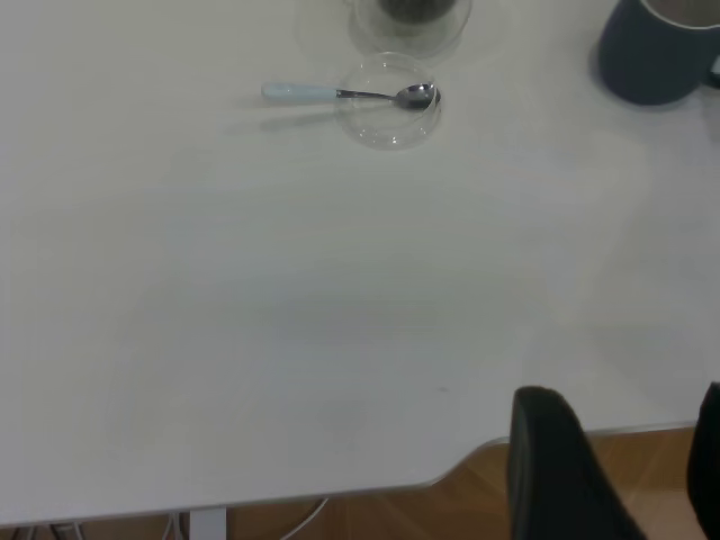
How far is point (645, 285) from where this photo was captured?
20.37 inches

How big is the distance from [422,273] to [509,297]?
0.066 metres

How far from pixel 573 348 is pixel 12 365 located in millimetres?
392

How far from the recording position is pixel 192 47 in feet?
1.970

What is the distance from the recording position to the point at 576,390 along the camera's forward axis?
1.586 feet

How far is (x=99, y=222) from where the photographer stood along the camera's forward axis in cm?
52.7

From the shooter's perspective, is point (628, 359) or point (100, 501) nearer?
point (100, 501)

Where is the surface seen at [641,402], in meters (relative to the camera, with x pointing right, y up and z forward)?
(0.190, -0.086, 0.481)

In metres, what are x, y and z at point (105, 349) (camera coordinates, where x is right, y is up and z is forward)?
(-0.184, -0.050, 0.486)

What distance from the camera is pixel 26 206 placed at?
531 millimetres

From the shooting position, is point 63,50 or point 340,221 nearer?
point 340,221

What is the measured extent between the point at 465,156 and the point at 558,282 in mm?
128

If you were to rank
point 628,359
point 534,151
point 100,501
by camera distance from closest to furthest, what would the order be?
point 100,501, point 628,359, point 534,151

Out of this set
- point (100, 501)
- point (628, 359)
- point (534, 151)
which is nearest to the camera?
point (100, 501)

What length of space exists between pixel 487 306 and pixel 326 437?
0.494 ft

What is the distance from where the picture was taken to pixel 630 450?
1.329m

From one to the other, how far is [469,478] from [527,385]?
913 millimetres

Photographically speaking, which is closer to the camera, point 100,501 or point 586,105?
point 100,501

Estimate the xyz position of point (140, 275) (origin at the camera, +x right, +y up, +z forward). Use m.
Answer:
(-0.168, 0.002, 0.510)

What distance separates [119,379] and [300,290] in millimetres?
139

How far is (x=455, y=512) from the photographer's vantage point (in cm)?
131.1

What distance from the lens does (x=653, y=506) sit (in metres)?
1.292

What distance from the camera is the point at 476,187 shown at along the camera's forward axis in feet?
1.801
